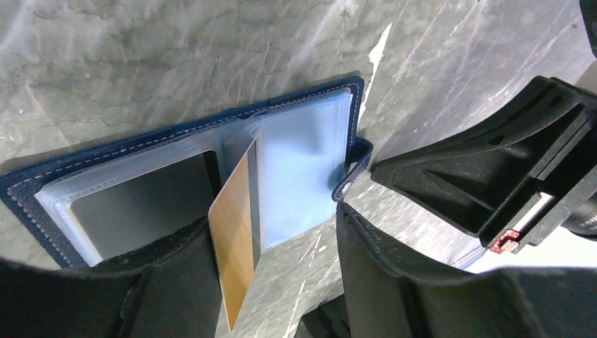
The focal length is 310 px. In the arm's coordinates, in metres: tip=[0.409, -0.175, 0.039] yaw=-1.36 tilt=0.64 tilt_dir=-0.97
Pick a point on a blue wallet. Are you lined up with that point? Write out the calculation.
Blue wallet: at (314, 153)
Going straight down, the gripper lands at: (261, 180)
Offset right in the picture: about 0.034 m
Offset up in the picture: about 0.006 m
Picture right, in the arm's axes = (cos(yaw), sin(yaw)) = (cos(-1.36), sin(-1.36)) = (0.209, -0.978)
Picture up, in the arm's axes = (-sin(yaw), cos(yaw)) = (0.978, 0.209)
Move = offset right * picture right + offset up * picture up = 0.034 * (0.209, -0.978) + 0.006 * (0.978, 0.209) = (0.013, -0.032) m
Target = tip + move = (0.409, -0.175) + (0.013, -0.032) = (0.422, -0.207) m
Length of the move = sqrt(0.013^2 + (-0.032)^2) = 0.035 m
Lined up (within 0.02 m)? 0.035 >= 0.02, so no
